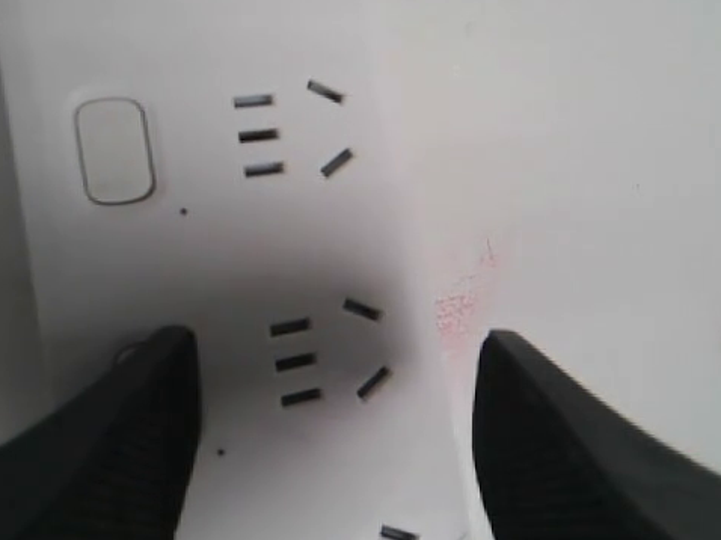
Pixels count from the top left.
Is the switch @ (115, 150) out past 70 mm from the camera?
yes
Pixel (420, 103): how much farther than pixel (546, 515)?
86 mm, approximately.
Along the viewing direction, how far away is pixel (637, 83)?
It's about 203 mm away.
